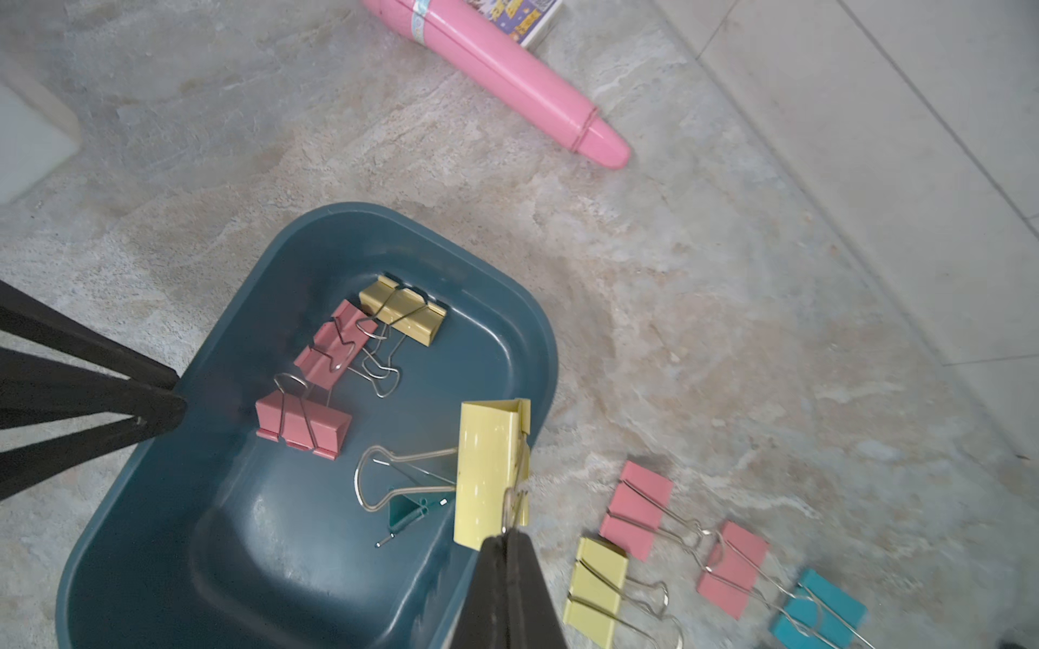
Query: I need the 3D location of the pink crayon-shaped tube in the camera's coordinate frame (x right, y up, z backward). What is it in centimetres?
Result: (-4.0, 20.5, -25.1)
